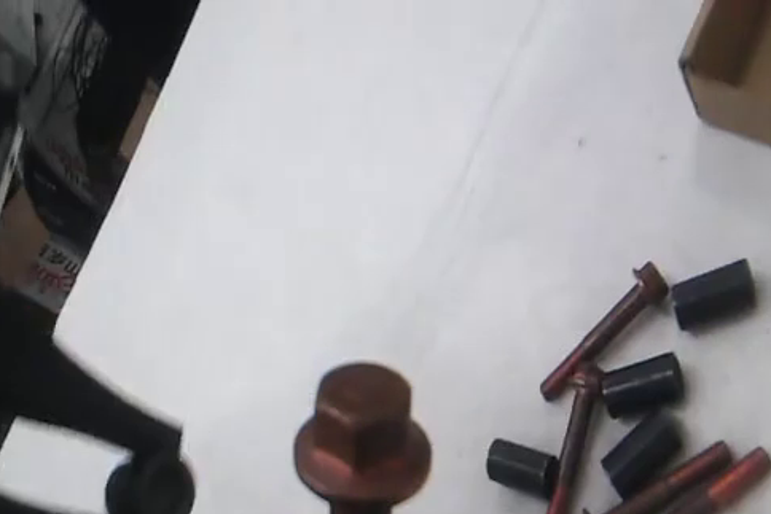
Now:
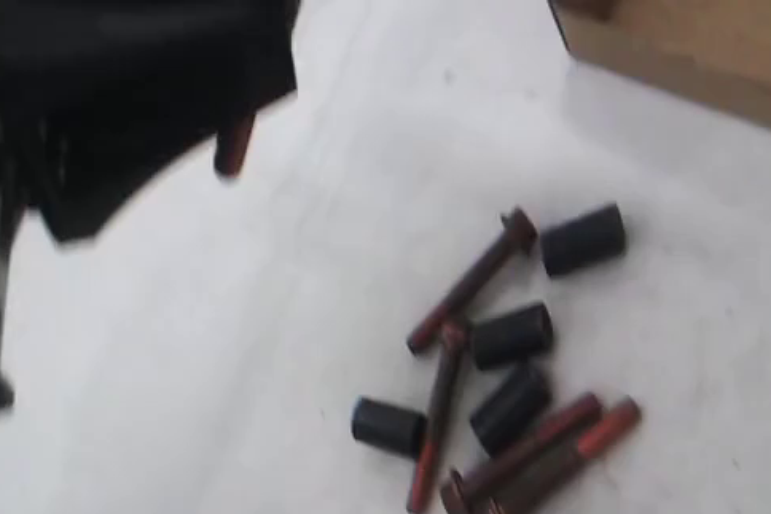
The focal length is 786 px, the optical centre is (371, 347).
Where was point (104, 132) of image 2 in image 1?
moved
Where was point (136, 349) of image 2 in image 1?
[287, 392]
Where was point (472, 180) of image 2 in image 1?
[603, 239]
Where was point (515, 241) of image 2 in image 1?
[647, 294]
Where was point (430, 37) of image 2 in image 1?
[564, 108]
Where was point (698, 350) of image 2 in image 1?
out of view
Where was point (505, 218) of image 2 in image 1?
[638, 272]
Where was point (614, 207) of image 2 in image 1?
[744, 264]
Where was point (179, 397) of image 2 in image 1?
hidden
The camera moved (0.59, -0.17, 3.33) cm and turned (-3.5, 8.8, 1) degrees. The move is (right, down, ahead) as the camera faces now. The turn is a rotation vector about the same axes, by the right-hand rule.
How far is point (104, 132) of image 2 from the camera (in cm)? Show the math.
Same point in image 1: it moved, so can't triangulate
Depth: about 19.7 cm
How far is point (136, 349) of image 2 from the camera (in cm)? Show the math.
Same point in image 1: (287, 392)
Lens distortion: small
Corrected for the turn = (287, 392) rotated by (3.5, -8.8, -1) degrees = (162, 347)
Shift in x = 162 - 136 = 26 px
Pixels from centre = 162 - 371 = -209 px
Depth = (focal length * move right - pixels from centre * move ahead) / shift = (786 * 0.59 - (-209) * 3.33) / 26 = (463.74 - (-695.97)) / 26 = 1159.71 / 26 = 44.6 cm
